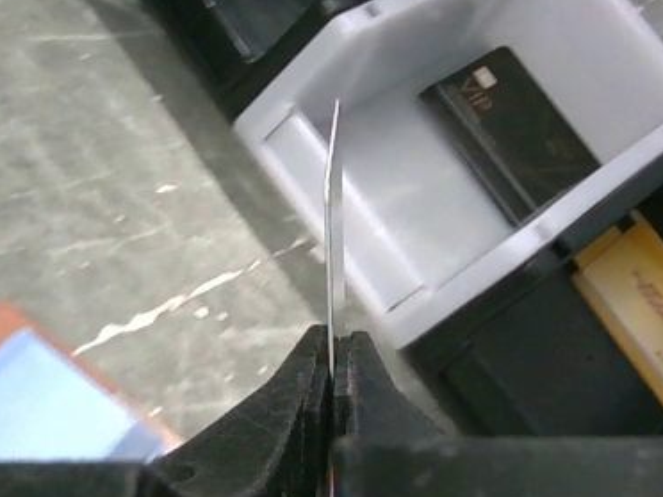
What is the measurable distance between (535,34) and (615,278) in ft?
0.440

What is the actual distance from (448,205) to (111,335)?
17.0 cm

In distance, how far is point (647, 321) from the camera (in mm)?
348

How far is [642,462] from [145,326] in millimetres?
278

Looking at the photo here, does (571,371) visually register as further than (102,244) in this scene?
Yes

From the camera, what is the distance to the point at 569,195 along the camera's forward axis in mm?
277

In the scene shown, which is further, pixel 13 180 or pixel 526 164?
pixel 526 164

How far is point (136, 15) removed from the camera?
0.347 m

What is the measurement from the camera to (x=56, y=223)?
30.1cm

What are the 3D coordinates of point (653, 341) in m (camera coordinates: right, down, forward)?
(0.163, 0.047, 0.345)

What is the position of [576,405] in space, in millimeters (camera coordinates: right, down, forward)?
(118, 75, 329)

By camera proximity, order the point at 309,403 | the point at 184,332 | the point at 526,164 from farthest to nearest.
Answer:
the point at 526,164
the point at 184,332
the point at 309,403

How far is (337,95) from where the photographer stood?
321mm

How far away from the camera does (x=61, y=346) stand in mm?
283

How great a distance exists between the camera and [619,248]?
360mm

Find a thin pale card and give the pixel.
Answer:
(334, 219)

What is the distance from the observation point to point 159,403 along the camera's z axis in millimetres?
285

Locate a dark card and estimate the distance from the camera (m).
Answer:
(523, 130), 0.368 m

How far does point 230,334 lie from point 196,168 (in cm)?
7.9
